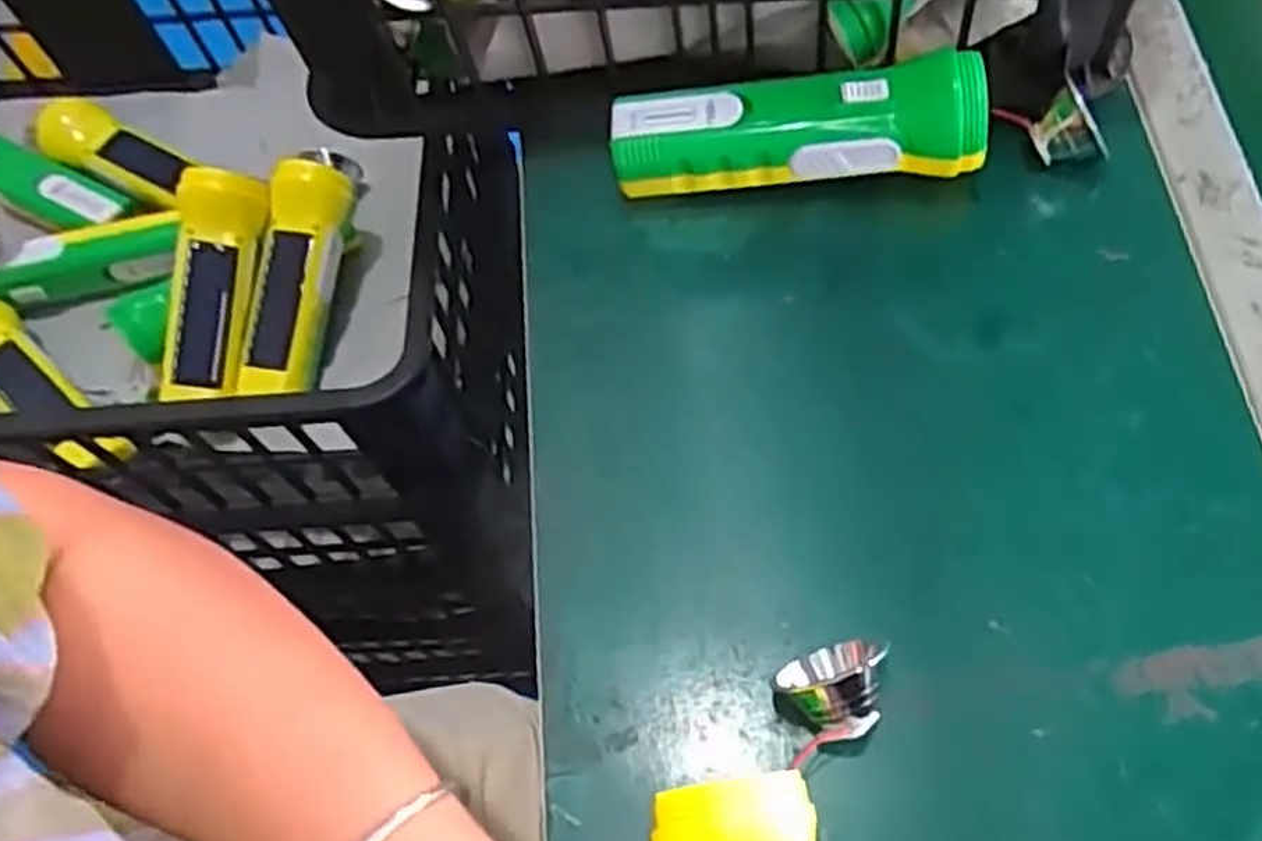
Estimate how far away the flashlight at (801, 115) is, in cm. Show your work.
Endpoints: (609, 137), (990, 110)
Physical size ≈ 17.4 cm
Size in the image = √((990 - 609)² + (137 - 110)²) = 382 px
Focal length ≈ 970 px
Distance = focal length · physical size / size in the image = 970 · 17.4 / 382 = 44.2 cm
